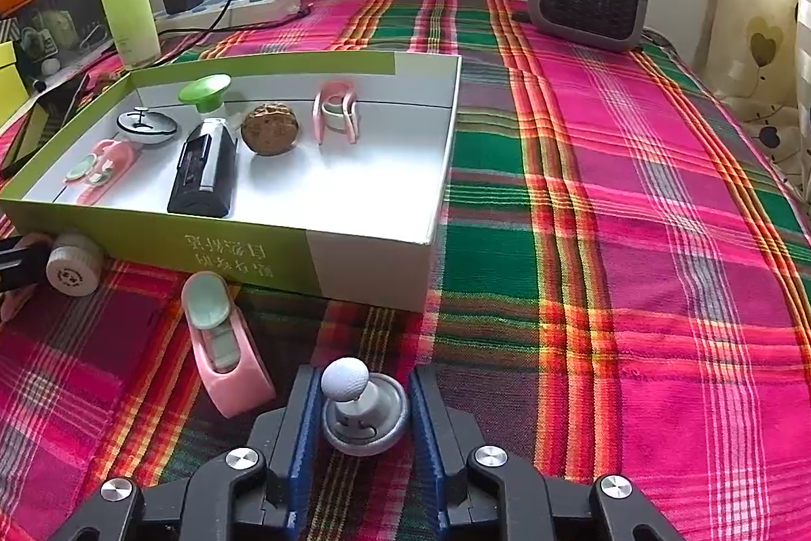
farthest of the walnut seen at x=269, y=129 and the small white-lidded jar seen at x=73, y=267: walnut
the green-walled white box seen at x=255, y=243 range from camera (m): 0.136
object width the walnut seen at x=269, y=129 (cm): 3.0
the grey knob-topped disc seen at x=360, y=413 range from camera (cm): 10.4
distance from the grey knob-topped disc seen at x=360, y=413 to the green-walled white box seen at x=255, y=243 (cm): 6.6
